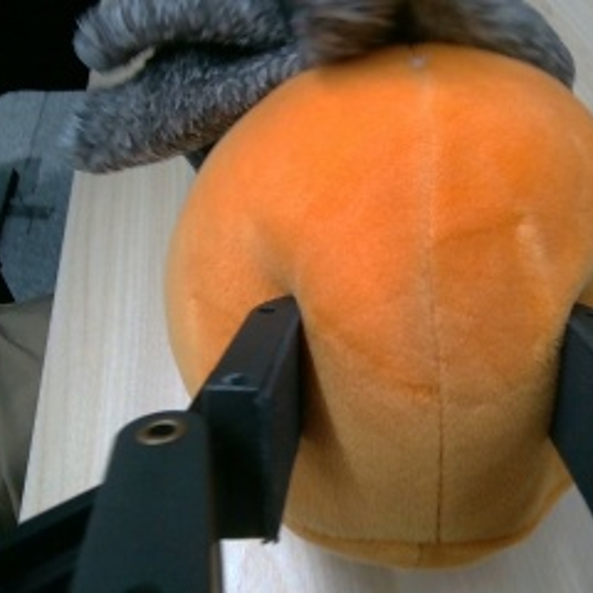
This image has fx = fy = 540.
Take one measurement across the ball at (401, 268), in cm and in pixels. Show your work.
True size ≈ 9.3 cm
Edges: (273, 95), (565, 487)
Size in pixels = √((565 − 273)² + (487 − 95)²) = 489 px
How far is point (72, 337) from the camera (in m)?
0.203
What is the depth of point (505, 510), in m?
0.092
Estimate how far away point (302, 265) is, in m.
0.088
